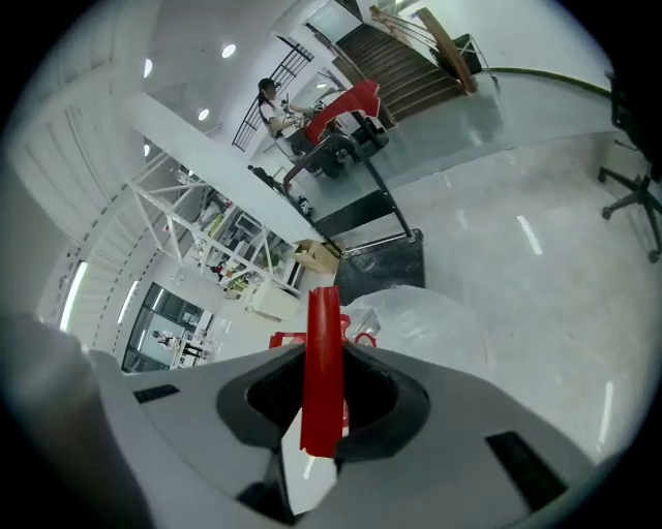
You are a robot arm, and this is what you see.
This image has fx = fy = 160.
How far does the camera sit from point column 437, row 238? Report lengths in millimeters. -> Roughly 886 mm
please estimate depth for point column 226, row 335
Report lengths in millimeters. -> Roughly 3014 mm
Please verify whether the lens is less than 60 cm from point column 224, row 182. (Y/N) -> N
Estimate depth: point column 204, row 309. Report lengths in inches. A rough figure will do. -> Roughly 183 in
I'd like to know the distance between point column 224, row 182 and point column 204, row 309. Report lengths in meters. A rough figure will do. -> Roughly 5.45 m
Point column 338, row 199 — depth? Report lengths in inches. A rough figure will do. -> Roughly 63 in
